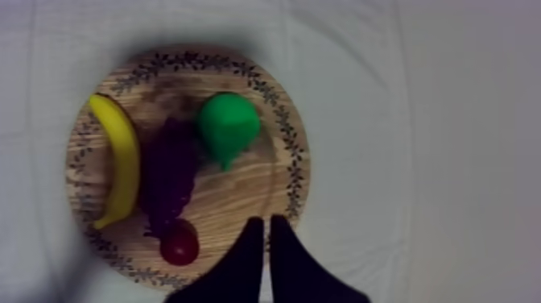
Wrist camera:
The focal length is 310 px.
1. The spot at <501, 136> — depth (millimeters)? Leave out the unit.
376
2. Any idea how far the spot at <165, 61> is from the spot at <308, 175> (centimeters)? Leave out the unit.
24.0
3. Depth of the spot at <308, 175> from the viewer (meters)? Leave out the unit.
0.427
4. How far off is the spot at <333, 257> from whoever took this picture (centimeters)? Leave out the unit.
47.1
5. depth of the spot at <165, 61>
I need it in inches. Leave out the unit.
13.9
